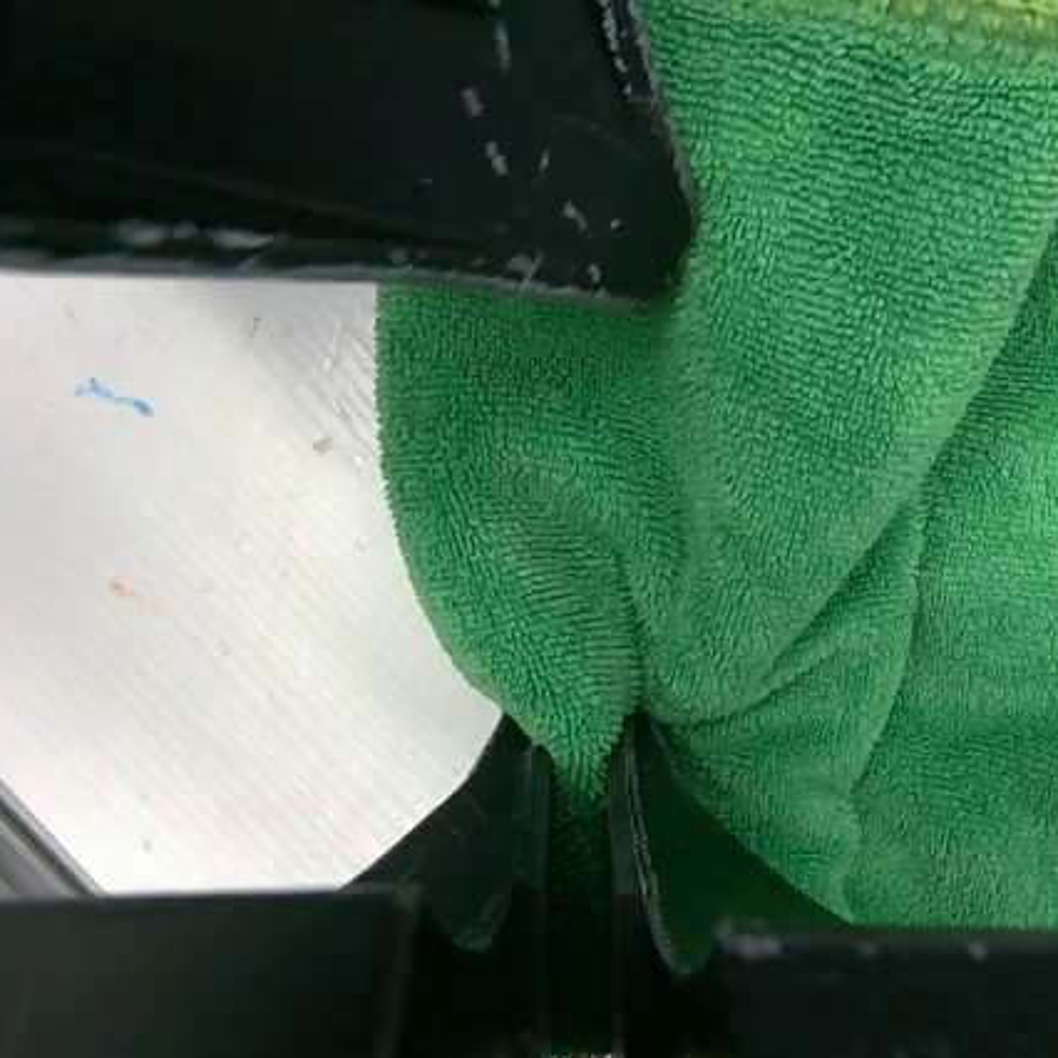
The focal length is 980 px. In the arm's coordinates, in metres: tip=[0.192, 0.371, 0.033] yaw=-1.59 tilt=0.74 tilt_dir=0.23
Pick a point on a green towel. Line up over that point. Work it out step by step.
Green towel: pixel (895, 425)
Where the gripper would land: (615, 689)
Gap right in the image ≈ 0.042 m
Gap up in the image ≈ 0.046 m
Image right, in the arm's axes = (cos(yaw), sin(yaw)) = (cos(-1.59), sin(-1.59)) = (-0.019, -1.000)
Image up, in the arm's axes = (-sin(yaw), cos(yaw)) = (1.000, -0.019)
Move = gap right * image right + gap up * image up = 0.042 * (-0.019, -1.000) + 0.046 * (1.000, -0.019) = (0.045, -0.043) m
Target = tip + move = (0.192, 0.371) + (0.045, -0.043) = (0.237, 0.328) m
Distance to move = sqrt(0.045^2 + (-0.043)^2) = 0.062 m
Lined up before the move (within 0.02 m)? 0.062 >= 0.02, so no
